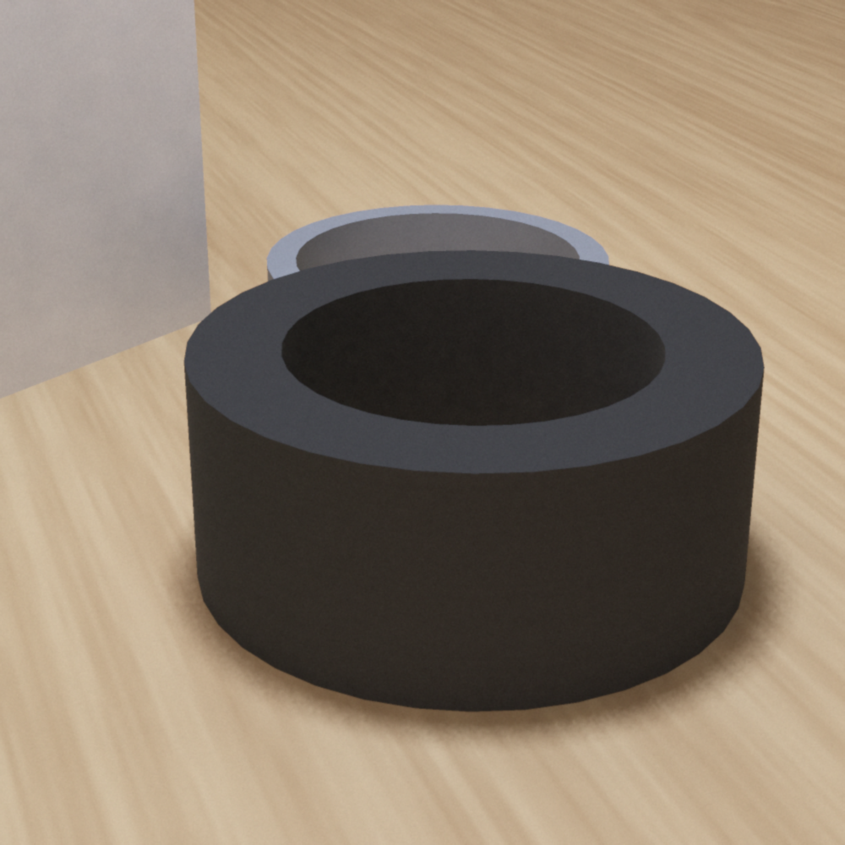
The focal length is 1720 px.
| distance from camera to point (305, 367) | 360 millimetres |
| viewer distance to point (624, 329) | 361 millimetres |
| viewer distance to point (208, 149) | 641 millimetres |
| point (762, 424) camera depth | 421 millimetres |
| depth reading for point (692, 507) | 310 millimetres |
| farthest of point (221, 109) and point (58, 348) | point (221, 109) |
